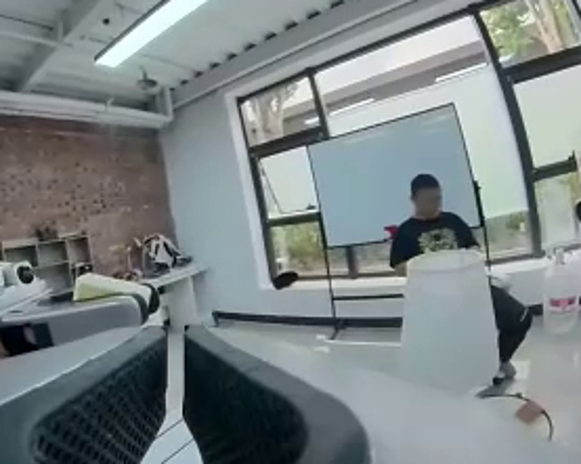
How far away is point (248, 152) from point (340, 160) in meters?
1.325

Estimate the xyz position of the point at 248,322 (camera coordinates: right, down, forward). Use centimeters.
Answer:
(-43.0, 101.1, 360.3)

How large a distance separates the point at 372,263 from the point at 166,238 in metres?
2.187

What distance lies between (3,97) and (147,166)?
2000 millimetres

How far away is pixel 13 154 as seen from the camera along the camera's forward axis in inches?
80.45

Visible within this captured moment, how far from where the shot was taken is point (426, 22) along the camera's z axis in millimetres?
2673

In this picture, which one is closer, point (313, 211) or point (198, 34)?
point (198, 34)

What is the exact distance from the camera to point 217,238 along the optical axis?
3.687 meters

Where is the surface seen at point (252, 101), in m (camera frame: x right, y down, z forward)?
(-0.375, -1.488, 3.499)

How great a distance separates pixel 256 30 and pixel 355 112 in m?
1.250

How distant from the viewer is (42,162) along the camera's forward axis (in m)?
2.319

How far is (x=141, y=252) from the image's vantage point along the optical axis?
3290mm

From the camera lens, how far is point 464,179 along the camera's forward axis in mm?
2347

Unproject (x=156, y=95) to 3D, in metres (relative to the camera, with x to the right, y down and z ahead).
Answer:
(-1.570, -1.669, 3.403)

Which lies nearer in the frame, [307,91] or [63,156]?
[63,156]

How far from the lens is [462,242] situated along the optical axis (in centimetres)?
205.8

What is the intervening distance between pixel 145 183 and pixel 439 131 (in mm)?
3064

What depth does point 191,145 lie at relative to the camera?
362.1 centimetres

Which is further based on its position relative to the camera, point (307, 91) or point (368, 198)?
point (307, 91)

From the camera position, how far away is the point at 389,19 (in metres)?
2.551

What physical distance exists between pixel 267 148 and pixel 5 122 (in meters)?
2.774

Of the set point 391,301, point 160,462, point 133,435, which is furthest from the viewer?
point 391,301

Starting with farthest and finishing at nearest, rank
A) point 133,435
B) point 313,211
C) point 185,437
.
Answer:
point 313,211 → point 185,437 → point 133,435
